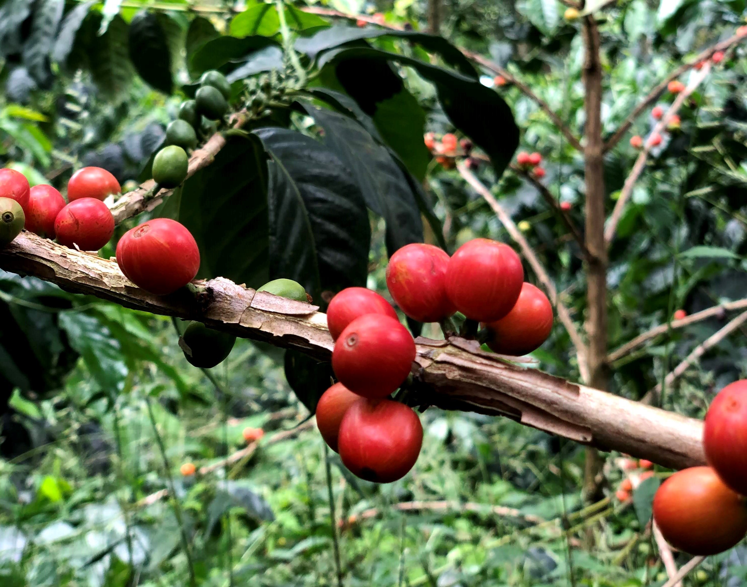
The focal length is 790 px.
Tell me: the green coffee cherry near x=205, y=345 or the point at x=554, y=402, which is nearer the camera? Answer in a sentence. Of the green coffee cherry near x=205, y=345 and the point at x=554, y=402, the camera is closer to the point at x=554, y=402.
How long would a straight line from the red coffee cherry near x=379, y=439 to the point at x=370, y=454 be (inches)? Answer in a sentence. The distance of the red coffee cherry near x=379, y=439 from the point at x=370, y=454 is about 0.1 in.
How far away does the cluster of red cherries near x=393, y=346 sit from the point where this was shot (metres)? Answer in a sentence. Measured from the camera, the cluster of red cherries near x=393, y=346 is 0.126 m away.
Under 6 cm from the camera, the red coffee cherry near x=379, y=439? No
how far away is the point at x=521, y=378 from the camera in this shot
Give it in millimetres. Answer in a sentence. The camera sees the point at x=521, y=378 at a depth of 125 mm.
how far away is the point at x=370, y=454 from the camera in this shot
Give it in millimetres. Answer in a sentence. Seen from the camera, the point at x=370, y=454 lies at a depth of 130 mm.
